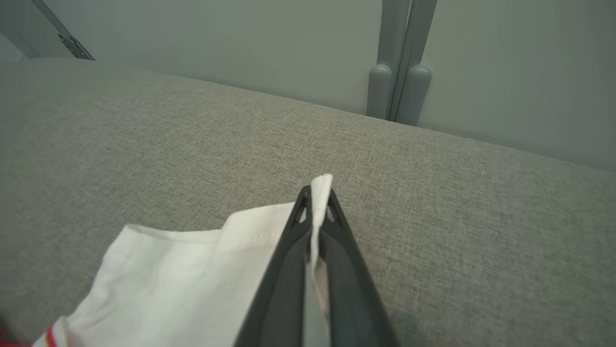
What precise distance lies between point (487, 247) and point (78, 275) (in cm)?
19.1

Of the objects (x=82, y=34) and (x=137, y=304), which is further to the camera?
(x=82, y=34)

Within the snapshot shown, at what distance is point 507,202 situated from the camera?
0.388 ft

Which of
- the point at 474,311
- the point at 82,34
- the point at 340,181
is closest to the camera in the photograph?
the point at 474,311

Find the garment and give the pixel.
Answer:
(183,274)

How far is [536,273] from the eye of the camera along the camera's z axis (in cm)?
9.6

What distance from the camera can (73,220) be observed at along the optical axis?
12.8 centimetres

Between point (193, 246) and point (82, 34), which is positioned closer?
point (193, 246)

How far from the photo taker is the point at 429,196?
12.2cm

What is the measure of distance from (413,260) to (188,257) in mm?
102

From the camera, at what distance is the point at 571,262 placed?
9.8cm

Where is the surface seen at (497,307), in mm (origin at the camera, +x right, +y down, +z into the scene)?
(75, 54, 91)

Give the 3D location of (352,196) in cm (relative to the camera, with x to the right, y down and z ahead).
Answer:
(2.3, 1.3, 12.5)

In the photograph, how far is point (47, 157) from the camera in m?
0.161

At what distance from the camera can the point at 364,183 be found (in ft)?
0.424

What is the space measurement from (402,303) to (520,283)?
0.051 meters

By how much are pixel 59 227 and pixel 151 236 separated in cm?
6.2

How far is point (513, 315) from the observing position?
8.9 cm
